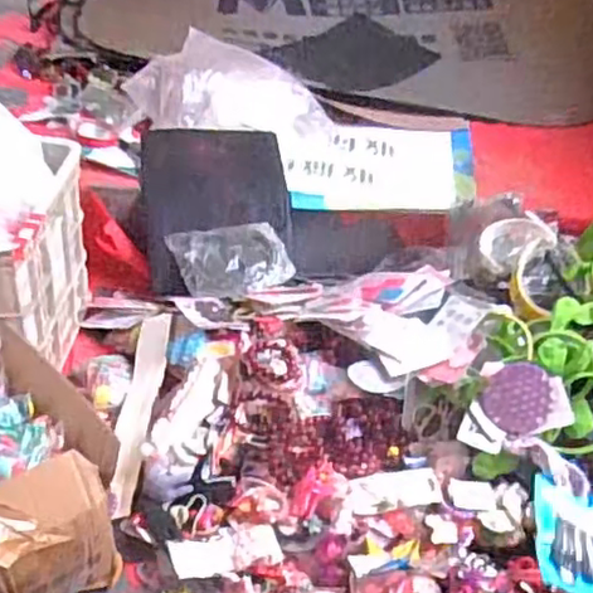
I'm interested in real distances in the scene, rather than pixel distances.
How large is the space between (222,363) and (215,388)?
0.054 m

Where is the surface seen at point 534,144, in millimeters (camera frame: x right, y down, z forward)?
(533, -327, 1834)

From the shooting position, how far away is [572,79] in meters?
2.153

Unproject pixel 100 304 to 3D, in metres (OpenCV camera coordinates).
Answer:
(-0.373, 0.020, 1.471)

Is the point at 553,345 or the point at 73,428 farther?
the point at 553,345

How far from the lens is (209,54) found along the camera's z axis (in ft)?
5.648

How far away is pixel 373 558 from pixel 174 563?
0.268 metres

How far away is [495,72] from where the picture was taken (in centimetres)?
217.8

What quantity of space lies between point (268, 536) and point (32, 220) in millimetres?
582

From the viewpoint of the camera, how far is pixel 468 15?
7.721 feet

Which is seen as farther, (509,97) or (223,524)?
(509,97)

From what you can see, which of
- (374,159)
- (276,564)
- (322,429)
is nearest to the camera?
(276,564)

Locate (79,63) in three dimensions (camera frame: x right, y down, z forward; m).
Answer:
(-0.491, -0.509, 1.854)

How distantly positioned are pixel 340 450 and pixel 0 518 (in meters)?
0.517

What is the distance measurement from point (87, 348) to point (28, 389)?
0.456m

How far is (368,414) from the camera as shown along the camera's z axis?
46.29 inches

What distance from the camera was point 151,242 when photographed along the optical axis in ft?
4.940

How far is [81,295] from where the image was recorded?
1454 mm

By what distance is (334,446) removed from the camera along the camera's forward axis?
1.137 m

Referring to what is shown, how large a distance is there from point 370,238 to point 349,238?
0.043 m

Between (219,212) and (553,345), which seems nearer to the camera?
(553,345)

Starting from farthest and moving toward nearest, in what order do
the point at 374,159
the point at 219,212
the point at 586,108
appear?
the point at 586,108 > the point at 374,159 > the point at 219,212

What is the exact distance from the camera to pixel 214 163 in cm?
157.7
